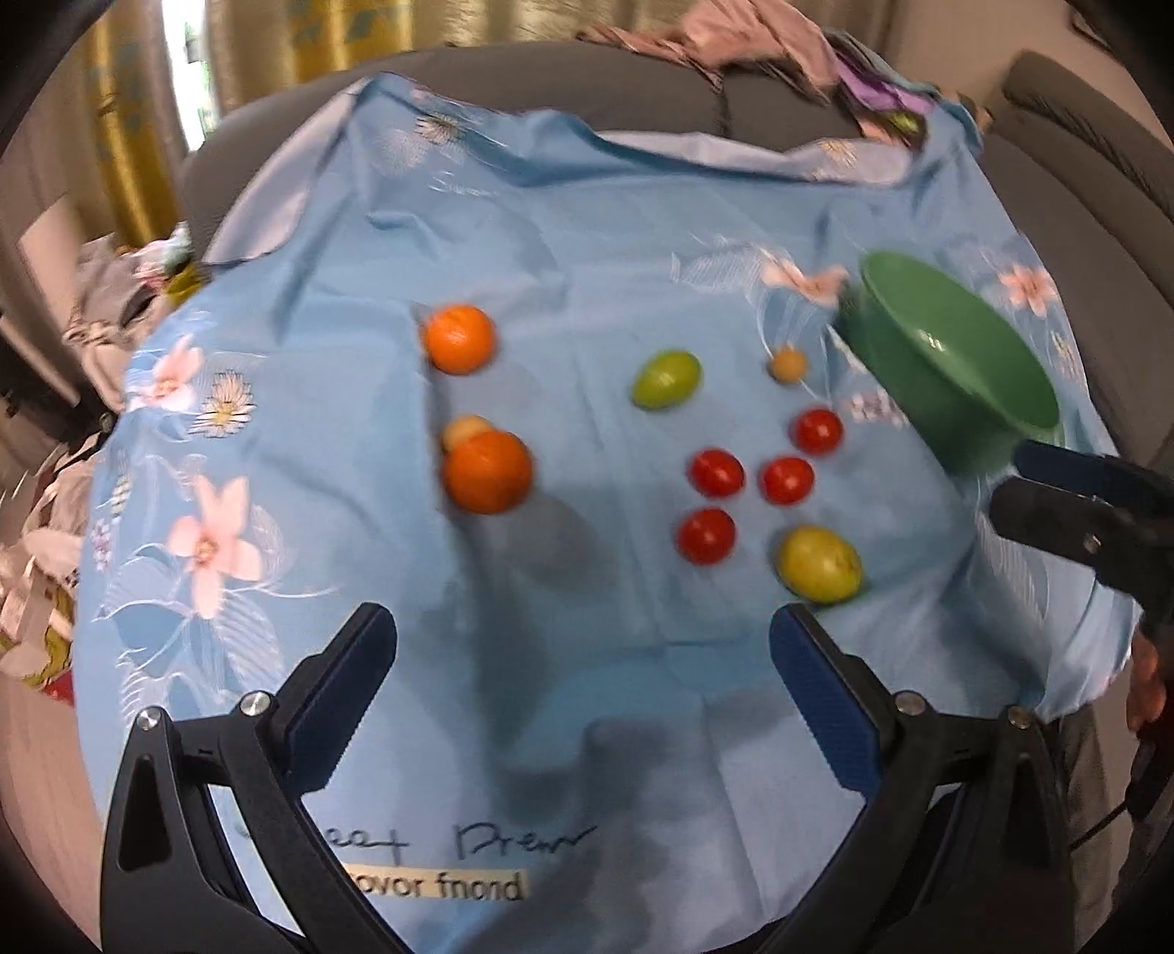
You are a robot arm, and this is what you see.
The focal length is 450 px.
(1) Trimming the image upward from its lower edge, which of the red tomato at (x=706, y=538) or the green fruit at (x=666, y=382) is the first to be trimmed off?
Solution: the red tomato
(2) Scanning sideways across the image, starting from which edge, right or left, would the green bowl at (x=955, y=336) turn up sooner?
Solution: right
